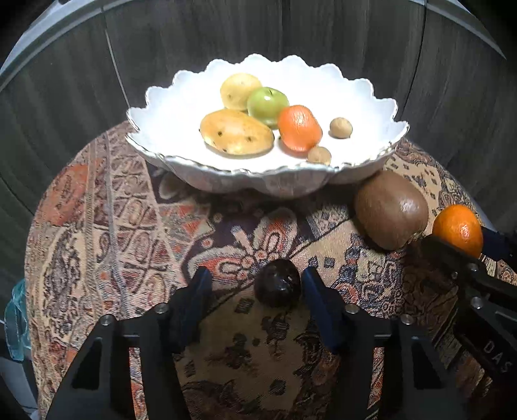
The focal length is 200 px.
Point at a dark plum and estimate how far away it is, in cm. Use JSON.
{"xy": [278, 286], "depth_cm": 10.5}
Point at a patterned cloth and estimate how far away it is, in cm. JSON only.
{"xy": [97, 210], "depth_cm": 16.2}
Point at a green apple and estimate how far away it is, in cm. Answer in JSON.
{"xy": [267, 101], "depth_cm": 18.3}
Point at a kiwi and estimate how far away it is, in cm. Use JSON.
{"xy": [391, 210], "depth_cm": 10.8}
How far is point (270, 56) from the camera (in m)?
0.431
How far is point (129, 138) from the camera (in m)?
0.112
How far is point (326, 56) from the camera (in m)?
0.336
